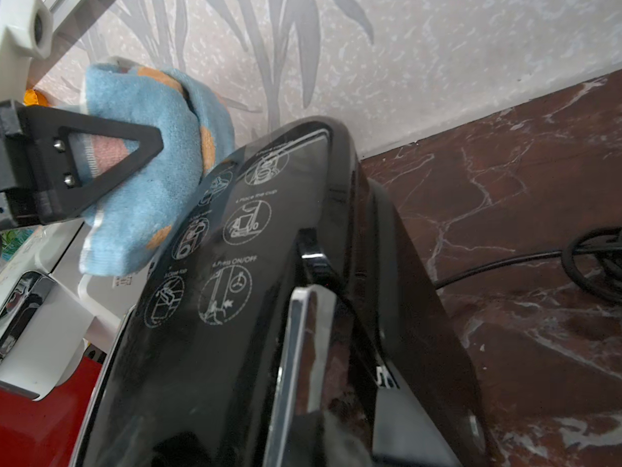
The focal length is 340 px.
point (x=504, y=373) distance from lens: 30.0 centimetres.
point (x=557, y=237) distance from lens: 35.1 centimetres.
point (x=576, y=83) distance from lens: 45.0 centimetres.
point (x=525, y=268) distance from lens: 34.4 centimetres.
point (x=542, y=36) distance from lens: 45.6 centimetres.
point (x=620, y=180) distance from lens: 36.0 centimetres.
point (x=514, y=236) depth (from camera): 36.7 centimetres.
straight-line distance point (x=620, y=180) to point (x=557, y=237): 6.8 centimetres.
